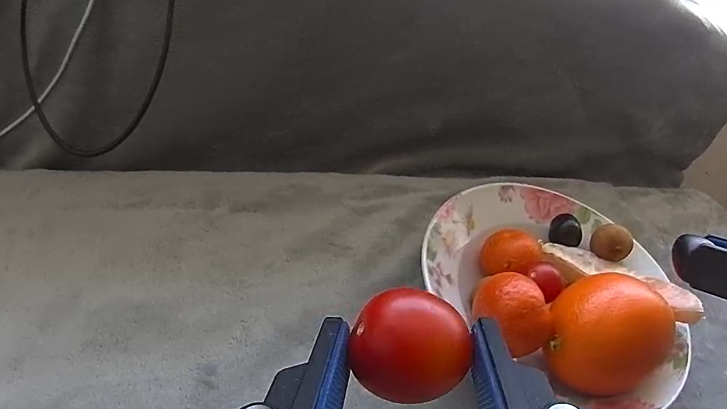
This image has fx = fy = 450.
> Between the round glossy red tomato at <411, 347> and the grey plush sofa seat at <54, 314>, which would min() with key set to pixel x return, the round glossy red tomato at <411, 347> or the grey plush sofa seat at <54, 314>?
the grey plush sofa seat
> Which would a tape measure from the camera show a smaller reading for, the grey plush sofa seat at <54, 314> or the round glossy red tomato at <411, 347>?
the round glossy red tomato
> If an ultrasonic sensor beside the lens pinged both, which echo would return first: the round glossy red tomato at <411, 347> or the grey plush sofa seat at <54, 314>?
the round glossy red tomato
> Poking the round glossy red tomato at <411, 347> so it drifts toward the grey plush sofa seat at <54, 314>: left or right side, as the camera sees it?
right
